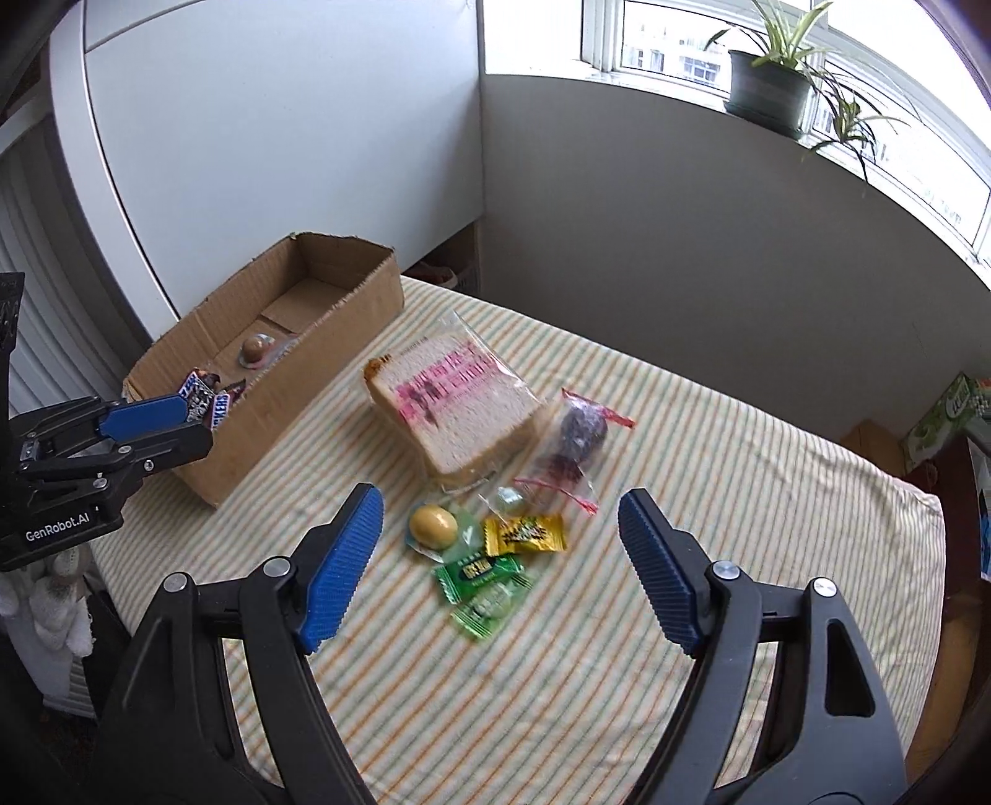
- What are the camera-frame x, y, z coordinates of the yellow candy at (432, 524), in inches? The axes are x right, y down, z forward.
= -1.5, 3.0, 8.2
- in camera coordinates (x right, y down, z forward), what is the position of the yellow snack packet? use inches.
= 0.5, 3.3, 8.2
- Determine the 3D coordinates of the bagged bread slice in the camera frame, defined as x right, y down, z forward, and express them in inches.
= -1.2, 0.1, 9.5
